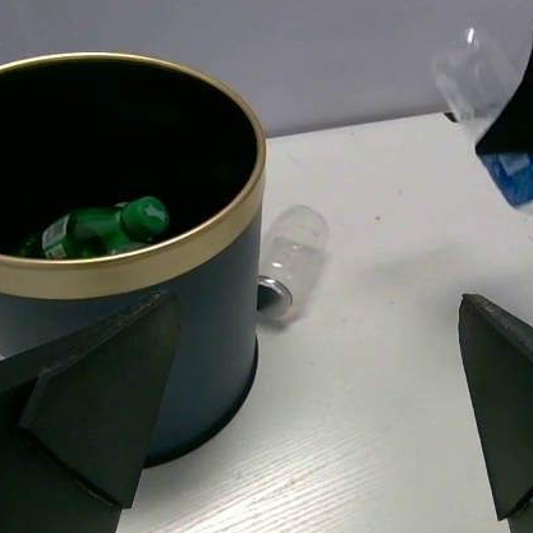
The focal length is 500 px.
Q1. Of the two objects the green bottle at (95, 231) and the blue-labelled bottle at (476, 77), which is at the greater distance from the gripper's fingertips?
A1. the blue-labelled bottle

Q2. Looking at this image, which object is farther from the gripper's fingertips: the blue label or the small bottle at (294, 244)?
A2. the small bottle

